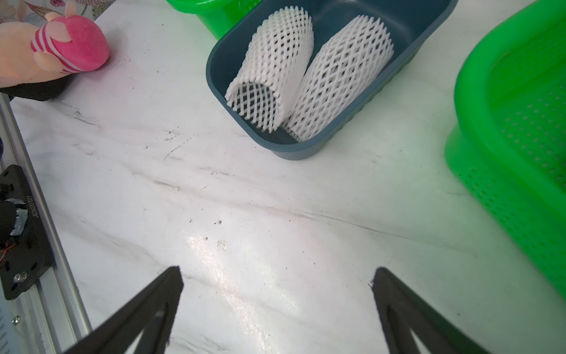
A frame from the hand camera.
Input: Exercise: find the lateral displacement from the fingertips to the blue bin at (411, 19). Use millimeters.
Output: Right 159 millimetres
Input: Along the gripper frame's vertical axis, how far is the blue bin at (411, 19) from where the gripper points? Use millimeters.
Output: Up 133 millimetres
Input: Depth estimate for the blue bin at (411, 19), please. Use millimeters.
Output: 236 millimetres
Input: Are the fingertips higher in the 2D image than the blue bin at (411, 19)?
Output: No
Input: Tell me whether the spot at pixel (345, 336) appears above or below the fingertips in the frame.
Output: Below
